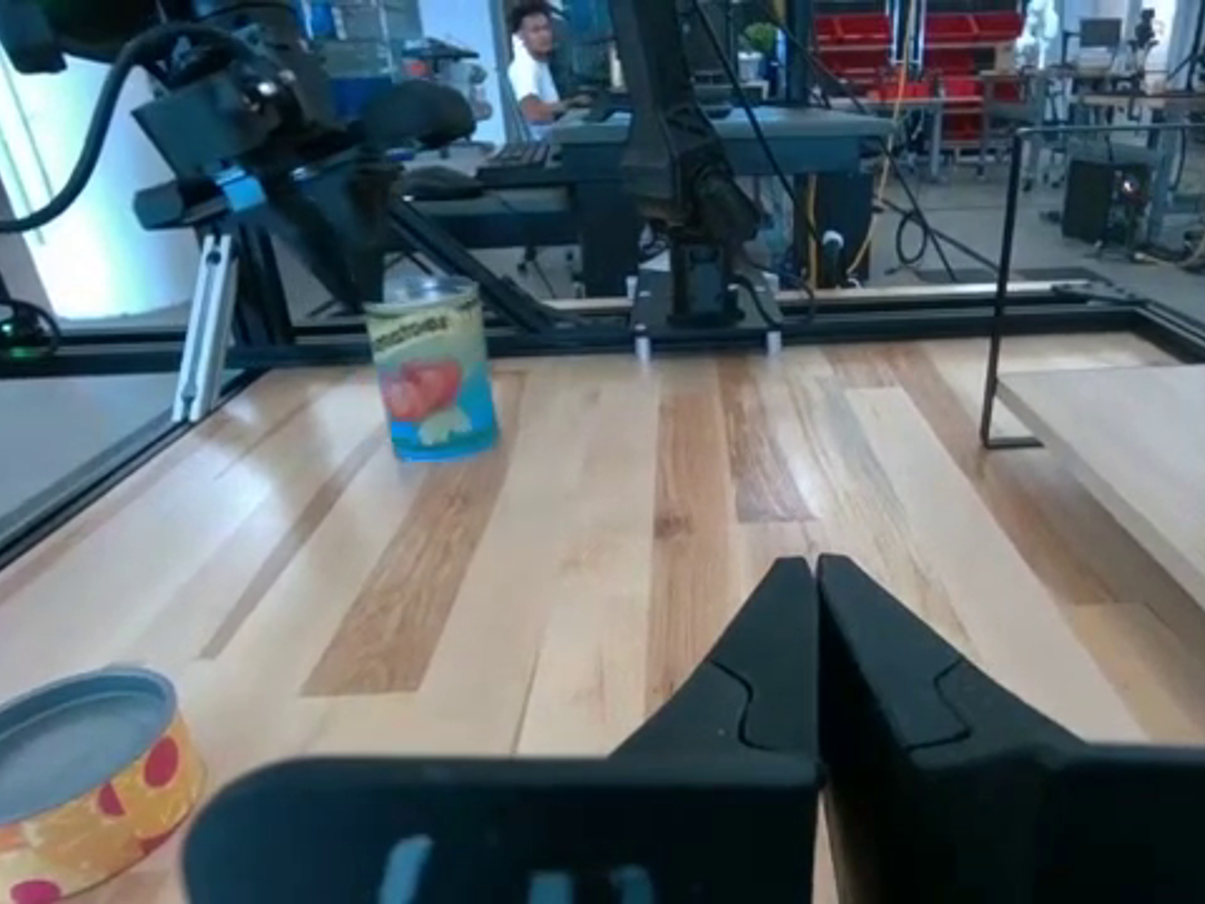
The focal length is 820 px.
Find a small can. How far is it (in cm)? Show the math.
Location: (425, 322)
Opposite edges: (419, 276), (442, 458)
Span in the image = sqrt((442 - 419)^2 + (458 - 276)^2) = 183 px
True span ≈ 11.1 cm
Distance = focal length * true span / span in the image = 820 * 11.1 / 183 = 49.7 cm
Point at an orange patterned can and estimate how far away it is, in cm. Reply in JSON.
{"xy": [56, 792], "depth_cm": 23.8}
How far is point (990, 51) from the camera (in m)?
4.34
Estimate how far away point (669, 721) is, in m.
0.06
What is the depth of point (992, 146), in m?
4.44
